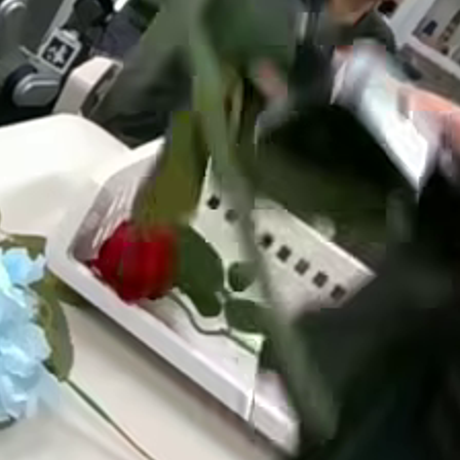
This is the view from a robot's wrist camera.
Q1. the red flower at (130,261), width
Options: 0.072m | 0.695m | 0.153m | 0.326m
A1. 0.072m

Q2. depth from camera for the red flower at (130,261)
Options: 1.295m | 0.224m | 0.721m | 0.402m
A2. 0.721m

